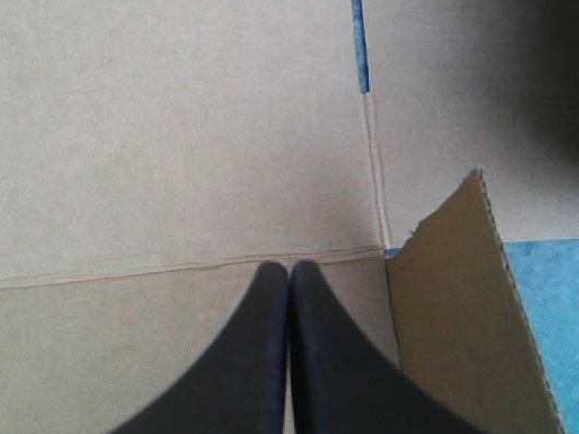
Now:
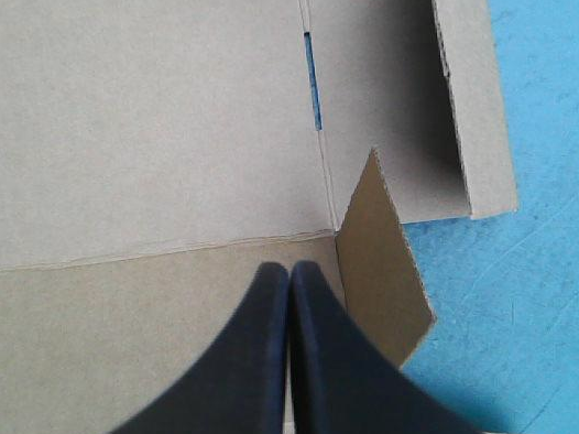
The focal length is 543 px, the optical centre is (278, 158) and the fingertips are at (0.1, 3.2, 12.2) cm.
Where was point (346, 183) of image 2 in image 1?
[406, 177]
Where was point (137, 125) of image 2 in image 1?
[81, 81]
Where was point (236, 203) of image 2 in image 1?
[234, 203]
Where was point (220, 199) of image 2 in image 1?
[211, 197]
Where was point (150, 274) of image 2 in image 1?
[108, 308]
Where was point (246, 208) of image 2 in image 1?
[249, 211]
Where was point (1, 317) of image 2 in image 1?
out of view
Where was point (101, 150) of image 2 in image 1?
[31, 119]
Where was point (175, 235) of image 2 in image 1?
[145, 248]
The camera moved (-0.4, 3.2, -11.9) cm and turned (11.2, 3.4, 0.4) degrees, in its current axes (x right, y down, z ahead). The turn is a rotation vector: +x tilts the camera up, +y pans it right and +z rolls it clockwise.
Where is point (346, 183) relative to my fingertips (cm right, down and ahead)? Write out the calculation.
Same point in image 1: (406, 177)
Lens distortion: small
With the camera's turn undone = (406, 177) rotated by (-11.2, -3.4, -0.4) degrees = (376, 284)
Parallax in y = 284 - 183 = 101 px
Pixels from centre = 284 - 158 = 126 px
Depth = (focal length * move down - pixels from centre * move ahead) / parallax = (543 * 3.2 - 126 * (-11.9)) / 101 = (1737.6 - (-1499.4)) / 101 = 3237 / 101 = 32.0 cm
Right of the camera = (x - centre x) * depth / focal length = (346 - 278) * 32.0 / 543 = 4.0 cm
Down from the camera = (y - centre y) * depth / focal length = (183 - 158) * 32.0 / 543 = 1.5 cm
From the fingertips = (right, down, depth) - fingertips = (4.0, 1.5, 32.0) - (0.1, 3.2, 12.2) = (3.9, -1.7, 19.8) cm
If I closed now, would that point be between the fingertips? no
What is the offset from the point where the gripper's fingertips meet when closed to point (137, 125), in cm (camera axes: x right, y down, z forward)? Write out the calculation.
Same point in image 1: (81, 81)
Lens distortion: small
With the camera's turn undone = (81, 81) rotated by (-11.2, -3.4, -0.4) degrees = (45, 189)
Parallax in x = 45 - 137 = -92 px
Pixels from centre = 45 - 278 = -233 px
Depth = (focal length * move right - pixels from centre * move ahead) / parallax = (543 * (-0.4) - (-233) * (-11.9)) / (-92) = (-217.2 - 2772.7) / (-92) = -2989.9 / (-92) = 32.5 cm
Right of the camera = (x - centre x) * depth / focal length = (137 - 278) * 32.5 / 543 = -8.4 cm
Down from the camera = (y - centre y) * depth / focal length = (125 - 158) * 32.5 / 543 = -2.0 cm
From the fingertips = (right, down, depth) - fingertips = (-8.4, -2.0, 32.5) - (0.1, 3.2, 12.2) = (-8.5, -5.2, 20.3) cm
If I closed now, would that point be between the fingertips? no
